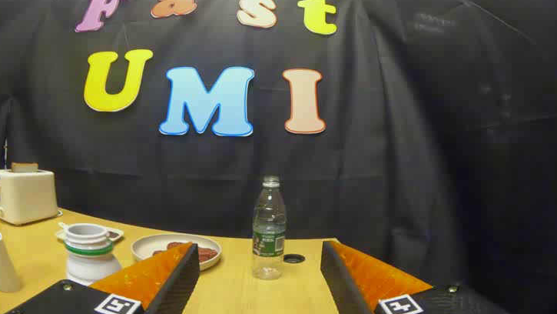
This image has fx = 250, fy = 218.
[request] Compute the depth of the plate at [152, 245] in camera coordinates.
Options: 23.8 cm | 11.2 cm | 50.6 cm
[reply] 50.6 cm
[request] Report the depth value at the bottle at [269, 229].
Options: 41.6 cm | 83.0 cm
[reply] 41.6 cm
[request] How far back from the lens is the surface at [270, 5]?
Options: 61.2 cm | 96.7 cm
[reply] 96.7 cm
